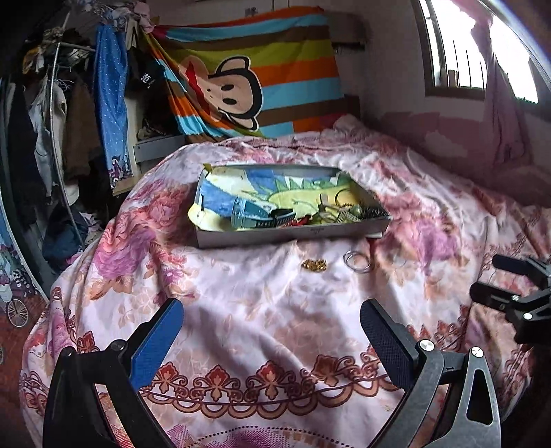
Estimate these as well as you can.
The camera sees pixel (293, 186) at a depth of 47.6 centimeters.
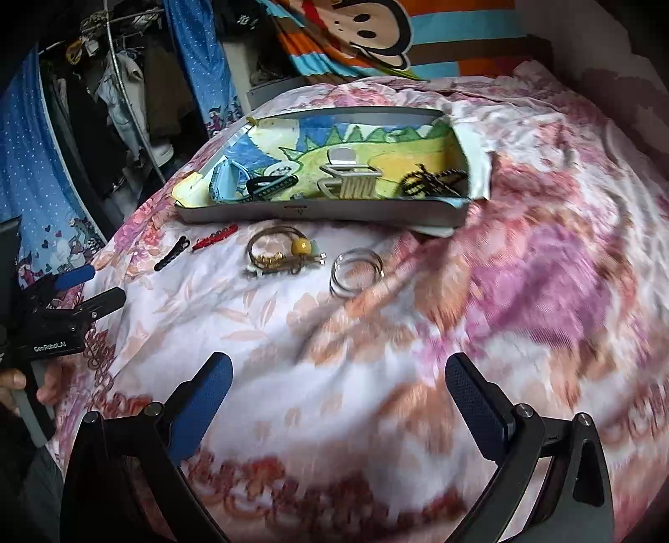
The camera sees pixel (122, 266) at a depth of 25.6 centimeters.
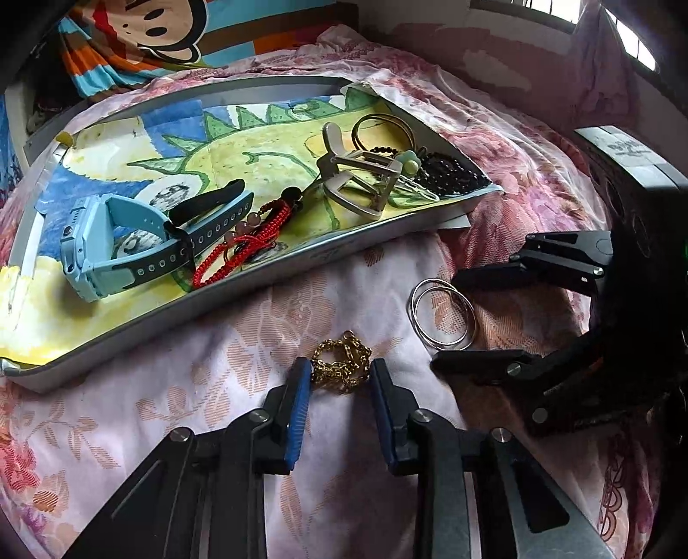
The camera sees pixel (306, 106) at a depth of 22.8 centimeters.
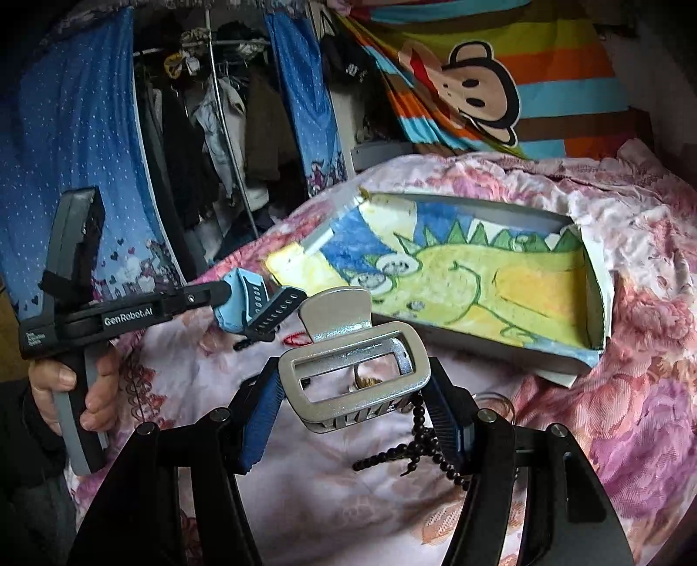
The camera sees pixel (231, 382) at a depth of 22.6 centimeters.
